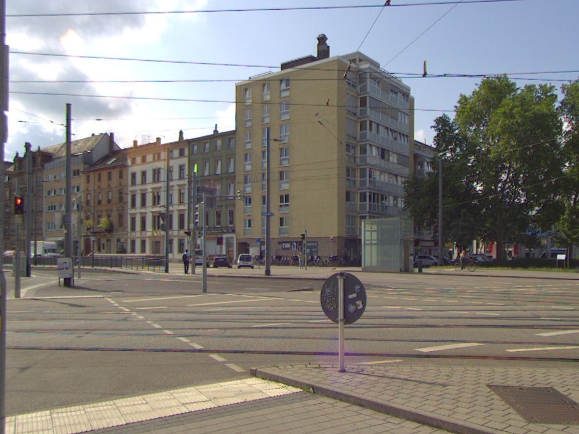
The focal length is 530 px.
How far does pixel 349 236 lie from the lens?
6209 centimetres

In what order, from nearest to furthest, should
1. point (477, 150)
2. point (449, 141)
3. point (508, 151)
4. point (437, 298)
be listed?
point (437, 298) → point (508, 151) → point (477, 150) → point (449, 141)

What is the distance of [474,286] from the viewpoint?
902 inches

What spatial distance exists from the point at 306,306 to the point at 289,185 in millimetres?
51243

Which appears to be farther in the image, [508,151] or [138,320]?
[508,151]

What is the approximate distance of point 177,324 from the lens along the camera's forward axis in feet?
33.1

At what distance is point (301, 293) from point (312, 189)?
45.3 meters

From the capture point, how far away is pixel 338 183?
6032cm

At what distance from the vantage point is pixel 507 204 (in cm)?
5659

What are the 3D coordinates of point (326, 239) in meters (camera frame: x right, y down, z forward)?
(4.17, 2.45, 61.14)

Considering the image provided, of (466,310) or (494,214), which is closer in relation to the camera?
(466,310)

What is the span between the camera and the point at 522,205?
6076cm

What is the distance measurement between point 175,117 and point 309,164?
61.2m

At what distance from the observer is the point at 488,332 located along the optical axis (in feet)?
32.2

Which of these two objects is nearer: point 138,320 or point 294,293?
point 138,320

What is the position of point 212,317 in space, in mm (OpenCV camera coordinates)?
(-1643, 2067, 11168)

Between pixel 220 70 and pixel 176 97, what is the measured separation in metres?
0.25

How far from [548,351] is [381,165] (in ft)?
192

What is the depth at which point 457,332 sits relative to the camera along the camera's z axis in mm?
9744

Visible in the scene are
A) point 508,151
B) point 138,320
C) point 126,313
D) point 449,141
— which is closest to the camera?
point 138,320

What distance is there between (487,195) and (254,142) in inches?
1130

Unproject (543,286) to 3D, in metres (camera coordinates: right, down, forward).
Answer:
(10.76, 2.89, 22.89)

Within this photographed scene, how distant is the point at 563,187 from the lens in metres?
57.8
